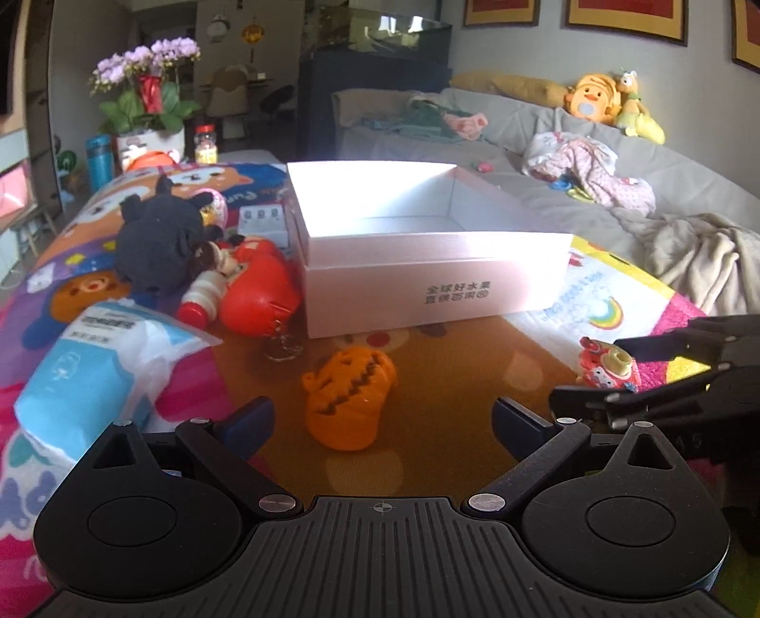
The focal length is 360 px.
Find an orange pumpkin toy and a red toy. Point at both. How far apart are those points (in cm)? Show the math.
Orange pumpkin toy: at (349, 395), depth: about 15.5 cm
Red toy: at (257, 290), depth: about 18.6 cm
Difference across the image: about 7.3 cm
Depth difference = 18.6 - 15.5 = 3.1 cm
Distance = sqrt(difference across the image^2 + depth difference^2) = sqrt(7.3^2 + 3.1^2) = 7.9 cm
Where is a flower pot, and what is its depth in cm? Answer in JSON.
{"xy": [147, 105], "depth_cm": 82.3}
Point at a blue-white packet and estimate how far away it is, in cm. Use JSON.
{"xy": [105, 352], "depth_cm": 13.0}
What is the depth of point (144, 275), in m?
0.213
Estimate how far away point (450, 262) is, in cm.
21.0
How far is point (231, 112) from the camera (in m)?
3.052
